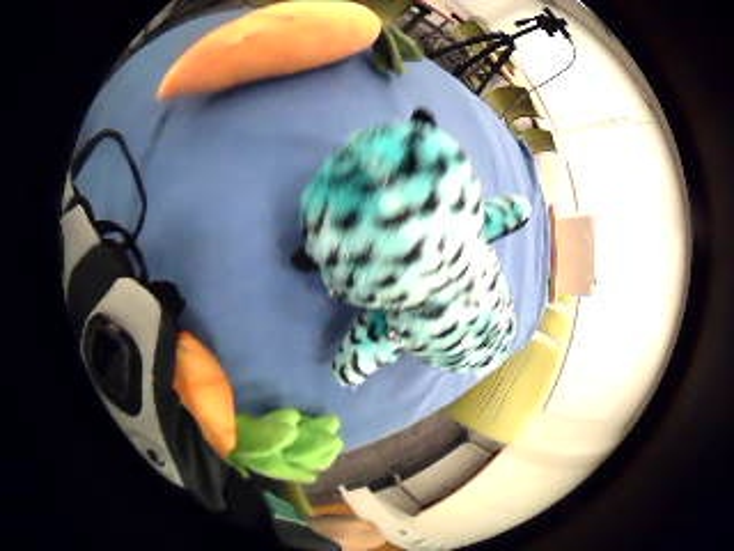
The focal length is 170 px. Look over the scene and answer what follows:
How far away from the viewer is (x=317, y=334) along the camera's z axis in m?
0.089

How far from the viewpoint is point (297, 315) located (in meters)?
0.084

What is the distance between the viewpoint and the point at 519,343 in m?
0.251

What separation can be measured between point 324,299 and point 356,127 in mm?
111

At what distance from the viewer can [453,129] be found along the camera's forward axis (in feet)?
0.473

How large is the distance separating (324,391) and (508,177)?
0.347 meters

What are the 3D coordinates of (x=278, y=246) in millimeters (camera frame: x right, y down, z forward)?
(-46, -9, 79)

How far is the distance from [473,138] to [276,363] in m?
0.289

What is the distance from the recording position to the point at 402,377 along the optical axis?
0.118 meters

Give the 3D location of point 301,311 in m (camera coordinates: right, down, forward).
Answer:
(-0.037, 0.024, 0.085)

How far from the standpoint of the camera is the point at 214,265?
0.064 meters

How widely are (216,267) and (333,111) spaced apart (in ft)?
0.380

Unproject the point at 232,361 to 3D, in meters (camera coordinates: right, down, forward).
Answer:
(-0.074, 0.051, 0.067)

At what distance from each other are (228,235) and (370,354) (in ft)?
0.285

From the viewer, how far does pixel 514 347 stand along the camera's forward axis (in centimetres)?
24.1

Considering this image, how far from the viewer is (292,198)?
80 millimetres

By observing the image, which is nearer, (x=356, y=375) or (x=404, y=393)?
(x=356, y=375)

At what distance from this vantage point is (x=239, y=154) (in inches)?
2.56

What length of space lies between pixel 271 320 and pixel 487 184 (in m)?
0.244

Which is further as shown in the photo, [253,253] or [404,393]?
[404,393]
